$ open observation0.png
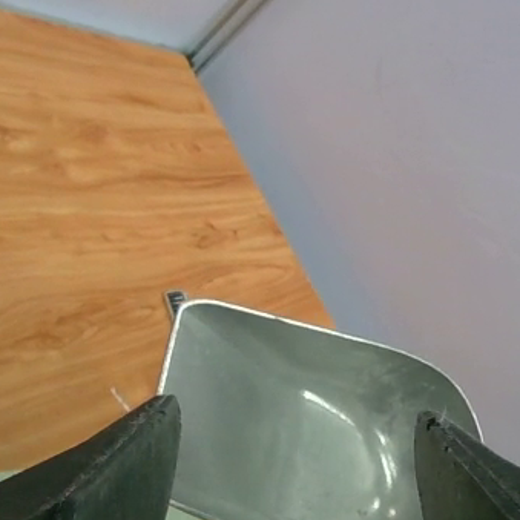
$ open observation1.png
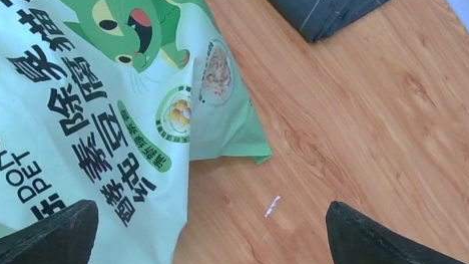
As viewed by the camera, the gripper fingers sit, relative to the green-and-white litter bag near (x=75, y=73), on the right.
